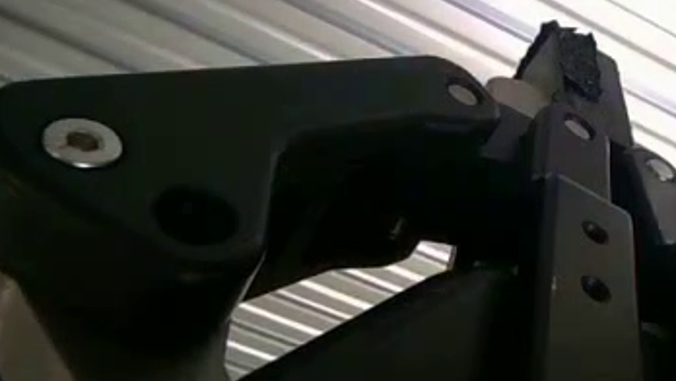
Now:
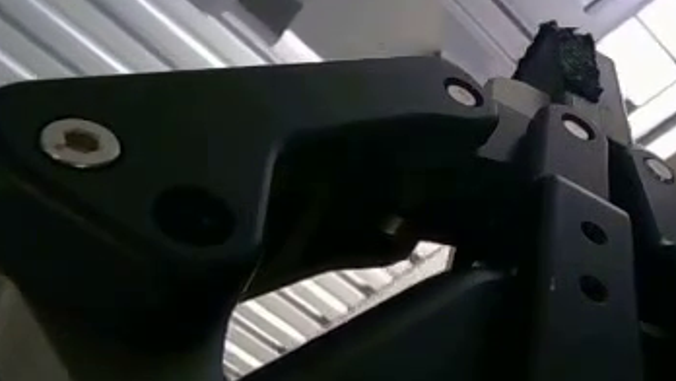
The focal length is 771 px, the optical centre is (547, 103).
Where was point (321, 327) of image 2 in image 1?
hidden
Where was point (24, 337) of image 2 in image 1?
on the gripper
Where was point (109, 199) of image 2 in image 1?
on the gripper
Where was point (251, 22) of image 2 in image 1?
out of view
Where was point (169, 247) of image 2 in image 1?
on the gripper
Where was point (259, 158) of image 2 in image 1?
on the gripper
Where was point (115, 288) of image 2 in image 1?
on the gripper
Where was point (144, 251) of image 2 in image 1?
on the gripper
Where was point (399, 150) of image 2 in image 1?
on the gripper
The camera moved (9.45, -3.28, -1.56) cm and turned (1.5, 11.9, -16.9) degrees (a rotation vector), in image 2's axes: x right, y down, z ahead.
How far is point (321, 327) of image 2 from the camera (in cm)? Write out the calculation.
Match in image 1: hidden, so can't triangulate
Estimated depth ≈ 48.2 cm
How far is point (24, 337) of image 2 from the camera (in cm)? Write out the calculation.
Match in image 1: it moves with the camera, so can't triangulate
Estimated depth ≈ 6.6 cm
